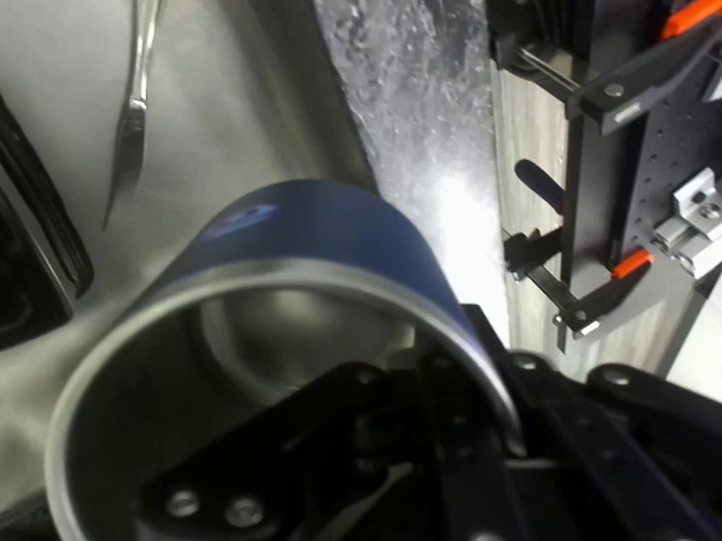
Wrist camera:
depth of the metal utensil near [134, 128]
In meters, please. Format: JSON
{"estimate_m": 0.386}

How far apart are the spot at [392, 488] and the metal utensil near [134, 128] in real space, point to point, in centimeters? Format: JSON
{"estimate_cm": 36.4}

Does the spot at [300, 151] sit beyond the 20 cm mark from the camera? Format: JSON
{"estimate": true}

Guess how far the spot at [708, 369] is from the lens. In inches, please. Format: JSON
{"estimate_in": 152.0}

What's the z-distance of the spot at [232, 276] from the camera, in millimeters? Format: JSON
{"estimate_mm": 104}

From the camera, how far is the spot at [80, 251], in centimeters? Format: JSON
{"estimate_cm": 43.1}

